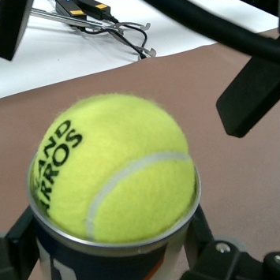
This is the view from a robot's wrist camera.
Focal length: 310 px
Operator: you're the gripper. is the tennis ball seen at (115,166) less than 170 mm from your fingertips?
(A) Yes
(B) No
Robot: A
